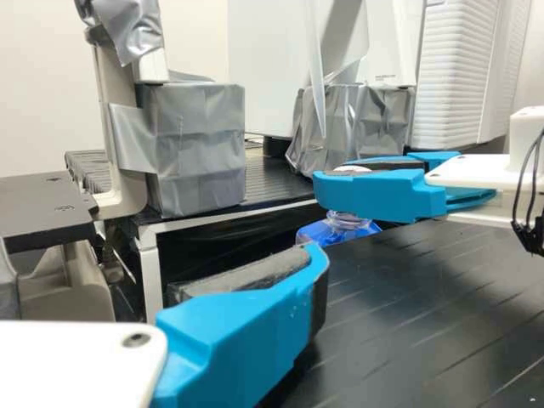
Give me the range from the camera to the bottle at pixel (336, 232). 0.322 meters
is the spot at (13, 84) further away than 1 meter from cam
True or false? false
Let me know the depth of the spot at (40, 85). 0.804 meters
Which object has the greater depth, the spot at (326, 76) or the spot at (159, 291)? the spot at (326, 76)
